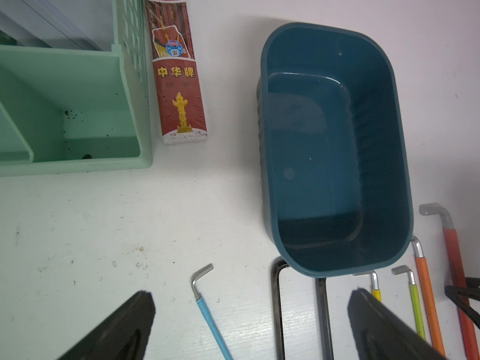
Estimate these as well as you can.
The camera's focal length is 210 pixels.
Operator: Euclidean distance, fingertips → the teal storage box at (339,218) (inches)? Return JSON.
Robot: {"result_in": 8.4}
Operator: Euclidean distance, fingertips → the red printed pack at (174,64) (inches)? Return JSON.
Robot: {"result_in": 9.4}
